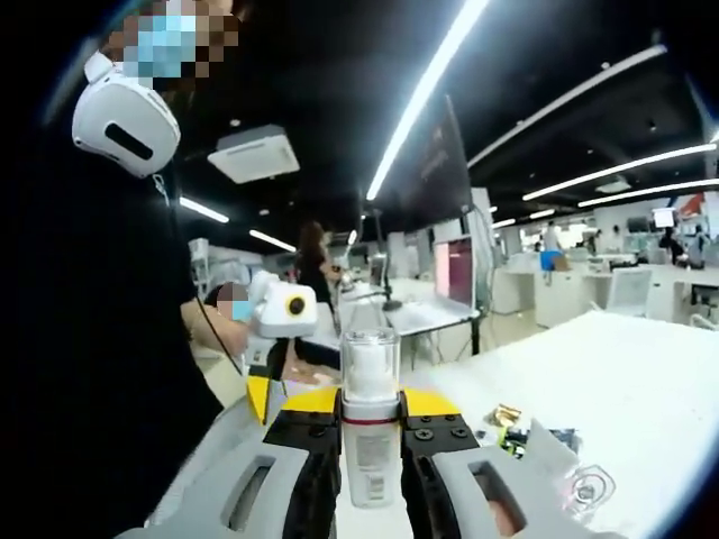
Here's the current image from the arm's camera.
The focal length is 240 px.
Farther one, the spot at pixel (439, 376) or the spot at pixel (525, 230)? The spot at pixel (525, 230)
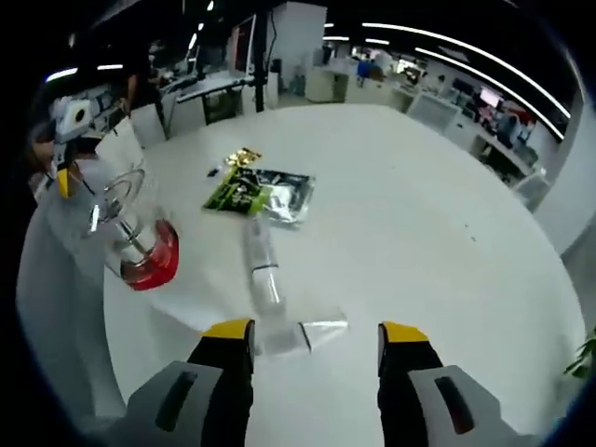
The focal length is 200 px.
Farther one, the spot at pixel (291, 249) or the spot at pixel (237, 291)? The spot at pixel (291, 249)
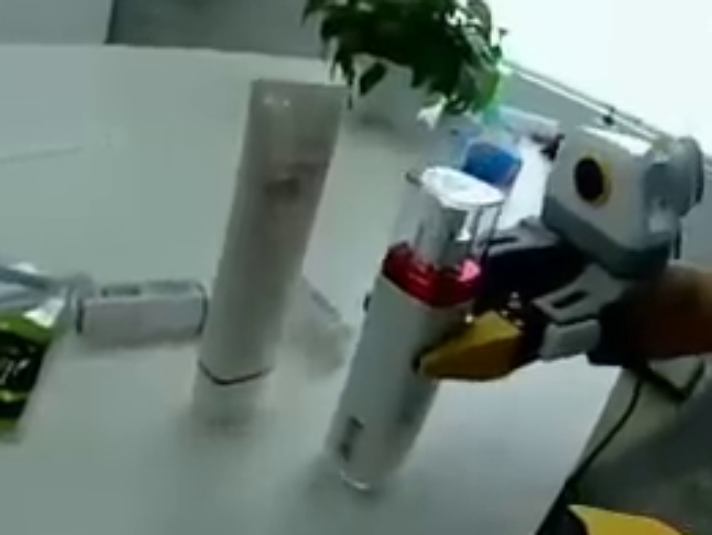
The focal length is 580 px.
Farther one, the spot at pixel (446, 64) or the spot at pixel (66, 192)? The spot at pixel (446, 64)
